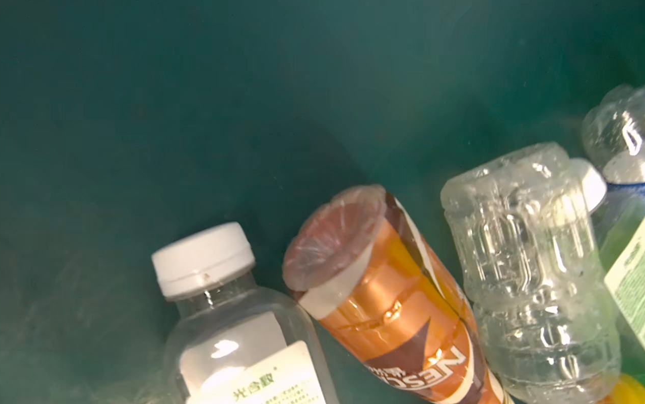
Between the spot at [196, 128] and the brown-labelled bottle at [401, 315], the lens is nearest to the brown-labelled bottle at [401, 315].
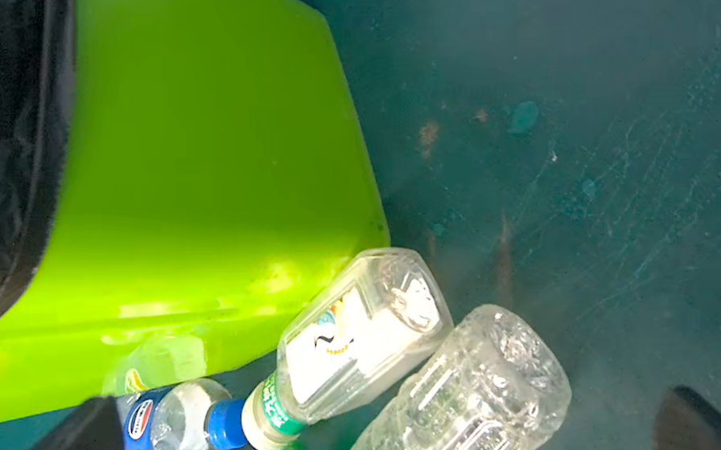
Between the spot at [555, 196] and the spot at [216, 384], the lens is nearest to the spot at [555, 196].
